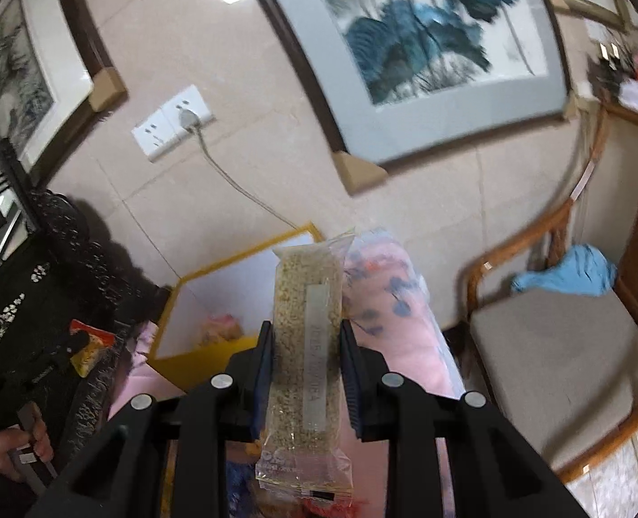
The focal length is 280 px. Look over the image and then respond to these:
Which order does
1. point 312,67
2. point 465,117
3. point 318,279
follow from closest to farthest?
point 318,279 → point 312,67 → point 465,117

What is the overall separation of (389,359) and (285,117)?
0.454 metres

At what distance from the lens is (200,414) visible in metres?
0.059

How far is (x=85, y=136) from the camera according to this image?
0.413 metres

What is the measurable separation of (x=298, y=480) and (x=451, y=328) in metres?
0.937

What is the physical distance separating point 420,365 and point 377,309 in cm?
13.1

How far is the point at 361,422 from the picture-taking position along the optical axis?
0.064 meters

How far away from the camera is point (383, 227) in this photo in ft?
2.066

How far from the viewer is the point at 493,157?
0.534 meters

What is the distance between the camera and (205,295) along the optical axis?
585 mm

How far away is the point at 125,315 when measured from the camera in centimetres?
61.3

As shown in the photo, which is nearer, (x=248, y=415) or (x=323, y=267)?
(x=248, y=415)

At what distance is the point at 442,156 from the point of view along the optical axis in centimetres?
53.3

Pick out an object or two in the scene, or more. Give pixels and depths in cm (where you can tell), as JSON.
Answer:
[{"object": "box", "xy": [195, 361], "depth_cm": 36.4}, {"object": "long clear-wrapped grain bar", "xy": [307, 361]}, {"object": "wooden chair", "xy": [554, 352]}]

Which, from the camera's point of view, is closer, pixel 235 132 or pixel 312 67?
pixel 312 67

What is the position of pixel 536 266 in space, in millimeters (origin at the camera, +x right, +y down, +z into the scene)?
(779, 26, 761)

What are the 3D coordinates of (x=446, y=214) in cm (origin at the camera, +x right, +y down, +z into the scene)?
(31.3, -10.9, 62.2)

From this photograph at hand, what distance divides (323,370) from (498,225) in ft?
2.444
